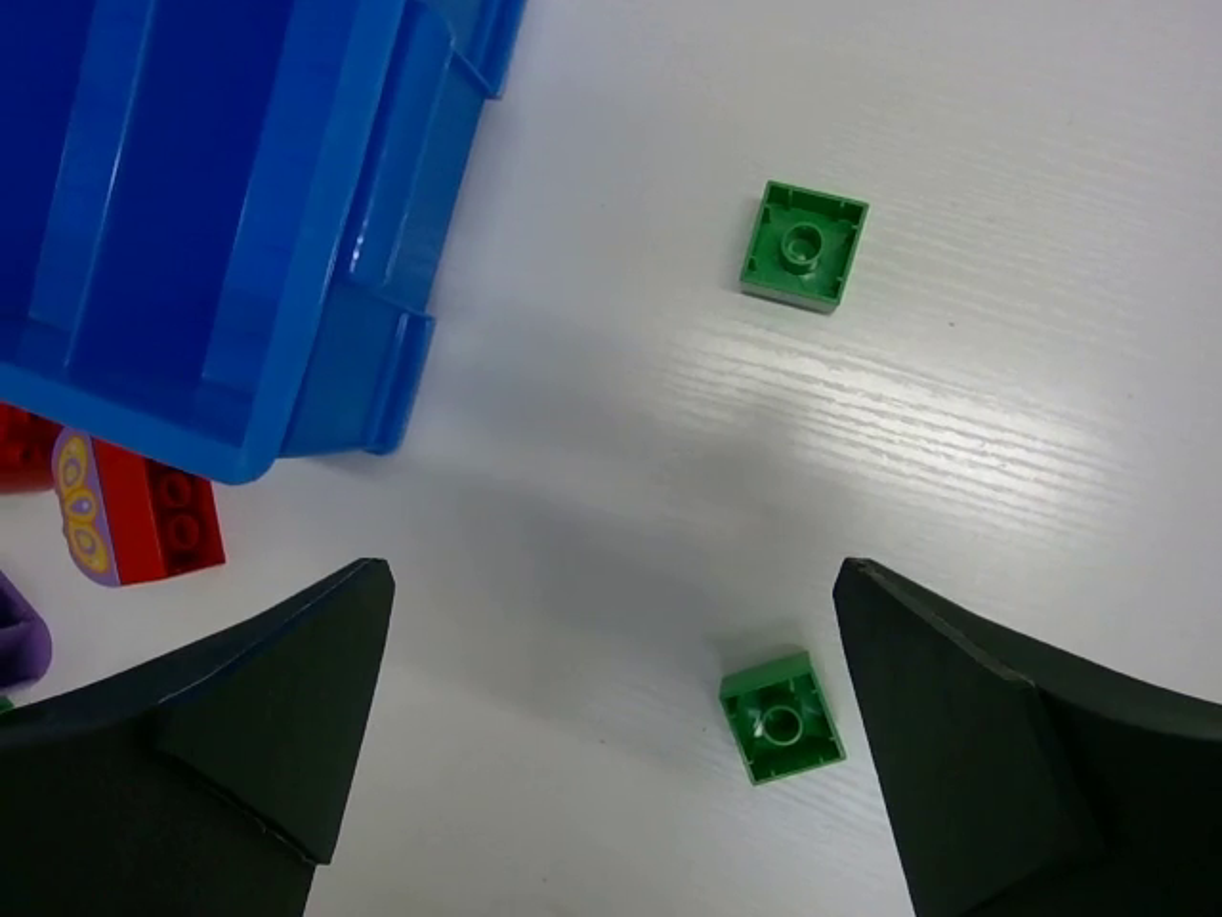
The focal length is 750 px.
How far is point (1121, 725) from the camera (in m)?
0.068
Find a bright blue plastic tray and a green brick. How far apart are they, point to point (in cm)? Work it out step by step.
Bright blue plastic tray: pixel (231, 172), depth ≈ 27.9 cm
Green brick: pixel (808, 230), depth ≈ 22.7 cm
Gap across the image ≈ 20.6 cm
Depth gap = 27.9 - 22.7 = 5.2 cm
Straight-line distance = √(gap across the image² + depth gap²) = √(20.6² + 5.2²) = 21.2 cm
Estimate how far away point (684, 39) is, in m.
0.250
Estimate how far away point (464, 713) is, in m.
0.279
